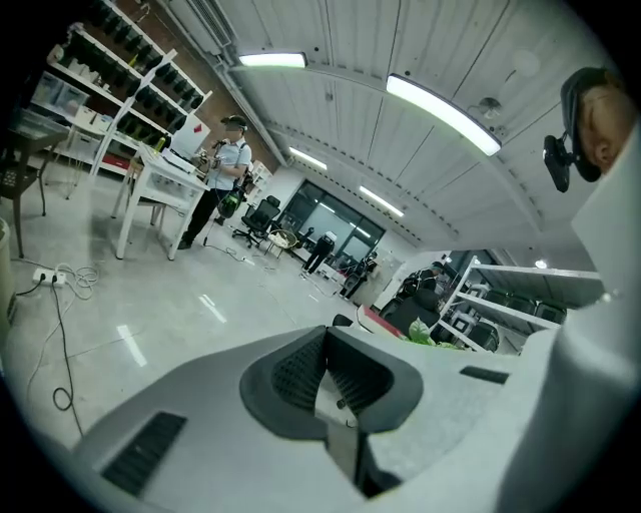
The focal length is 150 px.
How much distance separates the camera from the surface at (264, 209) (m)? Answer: Approximately 3.084 m
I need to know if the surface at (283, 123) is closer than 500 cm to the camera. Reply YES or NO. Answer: YES
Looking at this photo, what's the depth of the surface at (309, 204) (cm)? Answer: Approximately 484.0 cm
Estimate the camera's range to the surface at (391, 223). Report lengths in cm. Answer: Approximately 453.8 cm
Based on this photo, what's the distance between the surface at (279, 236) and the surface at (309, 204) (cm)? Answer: Approximately 229.3 cm
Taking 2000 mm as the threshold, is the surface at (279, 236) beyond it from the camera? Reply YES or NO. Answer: YES
